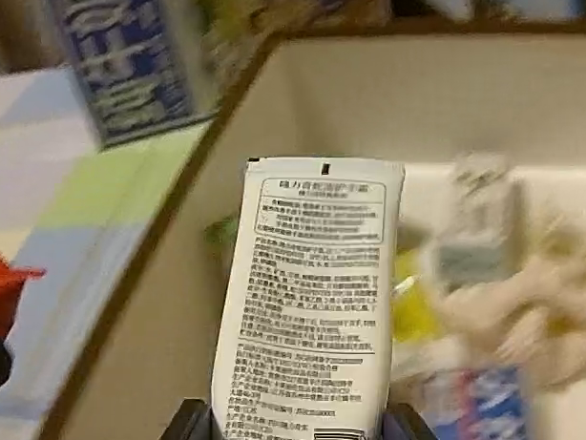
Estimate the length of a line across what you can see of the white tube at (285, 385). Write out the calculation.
Physical span ≈ 3.7 cm
Edge pixels: (212, 380), (387, 393)
Apparent span = √((387 − 212)² + (393 − 380)²) = 175 px
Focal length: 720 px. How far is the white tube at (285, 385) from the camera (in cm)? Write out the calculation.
Distance from the camera = focal length × physical span / apparent span = 720 × 3.7 / 175 = 15.2 cm
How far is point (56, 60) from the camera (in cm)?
186.2
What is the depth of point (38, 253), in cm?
53.5
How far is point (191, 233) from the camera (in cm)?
37.3
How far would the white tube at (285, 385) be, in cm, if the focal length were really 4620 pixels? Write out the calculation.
Distance from the camera = focal length × physical span / apparent span = 4620 × 3.7 / 175 = 97.7 cm
